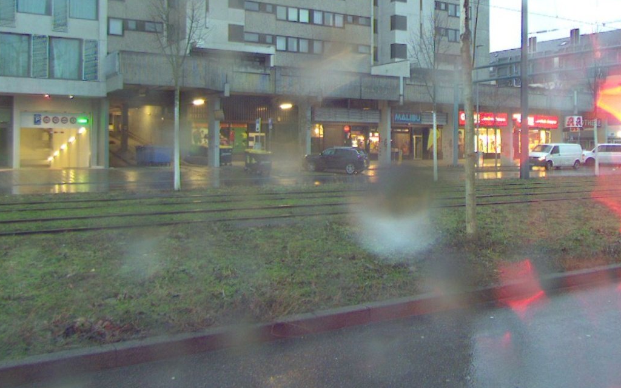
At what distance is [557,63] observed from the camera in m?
36.0

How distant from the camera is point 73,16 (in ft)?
112

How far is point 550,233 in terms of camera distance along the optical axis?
834 centimetres

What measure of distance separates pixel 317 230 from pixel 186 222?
1924 millimetres

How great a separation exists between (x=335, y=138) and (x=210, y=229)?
1725 inches

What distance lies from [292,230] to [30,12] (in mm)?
30997

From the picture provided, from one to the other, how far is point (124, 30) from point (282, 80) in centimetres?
1566

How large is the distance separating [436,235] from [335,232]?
54.6 inches

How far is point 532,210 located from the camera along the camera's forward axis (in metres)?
11.6

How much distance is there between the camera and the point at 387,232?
27.9 feet

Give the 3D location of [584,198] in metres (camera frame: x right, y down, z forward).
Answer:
(6.30, 0.08, 13.94)

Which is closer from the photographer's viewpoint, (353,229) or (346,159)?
(353,229)

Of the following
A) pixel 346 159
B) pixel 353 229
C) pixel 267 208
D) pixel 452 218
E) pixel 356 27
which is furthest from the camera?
pixel 356 27

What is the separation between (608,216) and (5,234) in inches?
370

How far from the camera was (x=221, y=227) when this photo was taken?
27.8 feet

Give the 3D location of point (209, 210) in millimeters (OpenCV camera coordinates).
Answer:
(-1780, 275, 10564)

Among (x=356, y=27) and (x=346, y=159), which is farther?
(x=356, y=27)

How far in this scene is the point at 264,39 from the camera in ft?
177

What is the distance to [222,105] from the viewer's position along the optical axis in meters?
46.1

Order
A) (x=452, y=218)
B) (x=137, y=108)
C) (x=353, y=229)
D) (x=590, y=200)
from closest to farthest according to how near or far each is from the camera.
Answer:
(x=353, y=229) < (x=452, y=218) < (x=590, y=200) < (x=137, y=108)

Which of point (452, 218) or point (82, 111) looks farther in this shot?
point (82, 111)

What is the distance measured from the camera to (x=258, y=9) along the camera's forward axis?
2093 inches

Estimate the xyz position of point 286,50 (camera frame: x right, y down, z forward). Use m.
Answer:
(-2.28, -12.98, 55.14)
